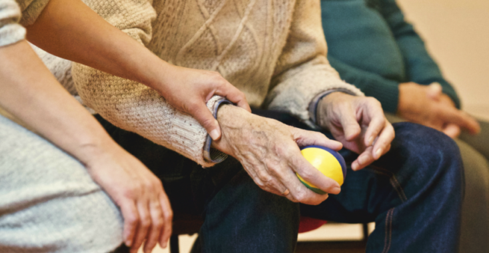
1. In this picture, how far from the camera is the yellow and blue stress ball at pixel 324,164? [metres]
The camera is 0.541 m from the yellow and blue stress ball at pixel 324,164.
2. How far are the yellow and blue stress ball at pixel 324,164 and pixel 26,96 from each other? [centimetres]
Roughly 34.0 cm in a straight line.
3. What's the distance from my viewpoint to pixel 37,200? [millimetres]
Estimated at 434 mm.
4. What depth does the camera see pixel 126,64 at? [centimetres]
Pixel 126,64 sits about 55.9 cm away.
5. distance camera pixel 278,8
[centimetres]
Roughly 75.6 cm.
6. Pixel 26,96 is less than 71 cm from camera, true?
yes
